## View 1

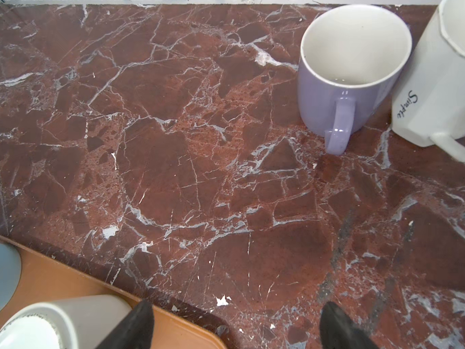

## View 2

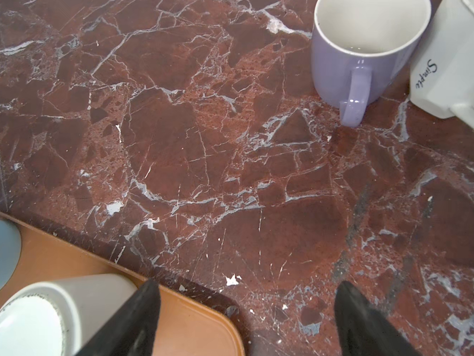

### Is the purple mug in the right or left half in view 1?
right

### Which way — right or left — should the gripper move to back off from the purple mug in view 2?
left

